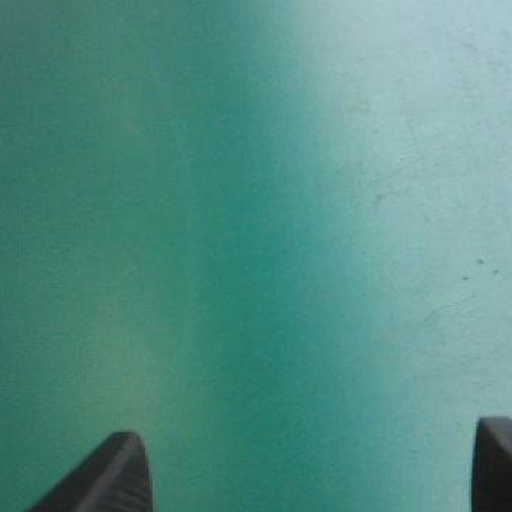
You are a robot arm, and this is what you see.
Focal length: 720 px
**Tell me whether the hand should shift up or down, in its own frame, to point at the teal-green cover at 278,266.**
down

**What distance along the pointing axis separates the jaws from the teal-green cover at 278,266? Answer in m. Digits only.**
0.310

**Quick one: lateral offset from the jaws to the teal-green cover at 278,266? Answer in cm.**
left 1.3

